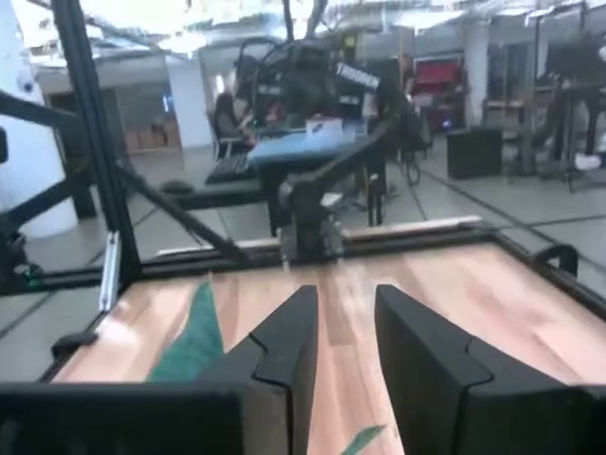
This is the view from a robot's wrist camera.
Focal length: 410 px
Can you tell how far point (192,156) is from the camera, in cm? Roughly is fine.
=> 429 centimetres.
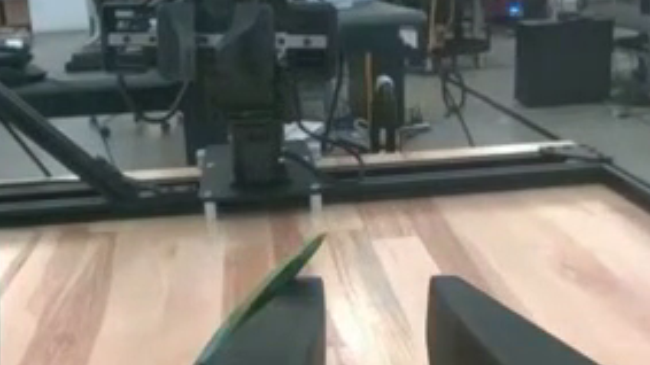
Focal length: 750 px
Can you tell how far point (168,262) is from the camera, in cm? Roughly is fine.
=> 64 centimetres.
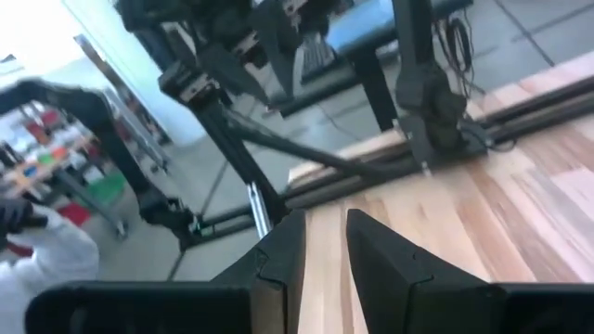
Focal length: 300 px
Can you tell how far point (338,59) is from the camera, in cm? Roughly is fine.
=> 105 centimetres.
